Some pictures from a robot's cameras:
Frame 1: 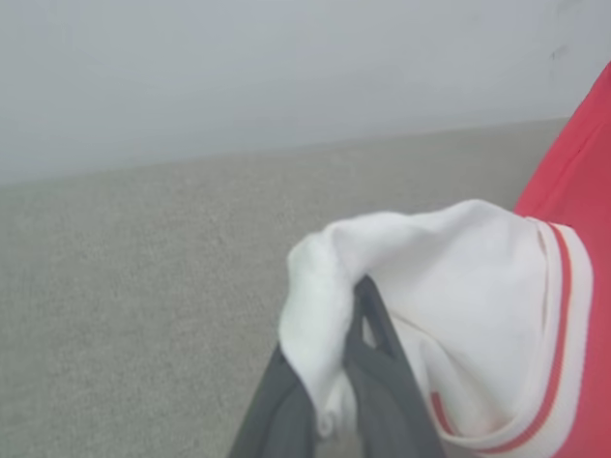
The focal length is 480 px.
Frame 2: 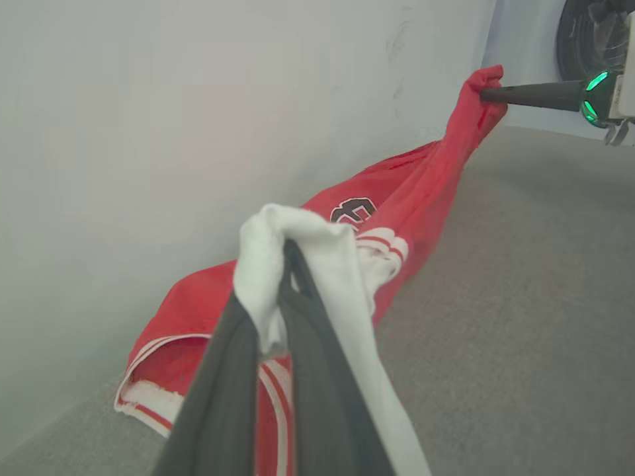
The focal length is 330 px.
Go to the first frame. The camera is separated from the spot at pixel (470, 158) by 42.6 cm.
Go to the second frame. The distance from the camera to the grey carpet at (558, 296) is 22.4 cm.
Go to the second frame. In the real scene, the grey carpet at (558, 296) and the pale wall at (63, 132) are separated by 39.3 cm, point to point.
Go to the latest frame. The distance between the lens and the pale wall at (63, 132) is 24.5 cm.
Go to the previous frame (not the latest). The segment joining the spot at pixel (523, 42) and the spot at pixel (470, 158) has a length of 40.2 cm.
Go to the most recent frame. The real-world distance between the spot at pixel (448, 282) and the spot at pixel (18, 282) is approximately 35.2 cm.
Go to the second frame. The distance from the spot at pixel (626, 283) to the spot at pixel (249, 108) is 37.2 cm.
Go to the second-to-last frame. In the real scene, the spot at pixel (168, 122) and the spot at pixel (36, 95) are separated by 12.4 cm, point to point.
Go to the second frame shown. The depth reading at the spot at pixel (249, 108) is 37.2 cm.
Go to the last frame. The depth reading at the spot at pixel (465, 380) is 18.3 cm.
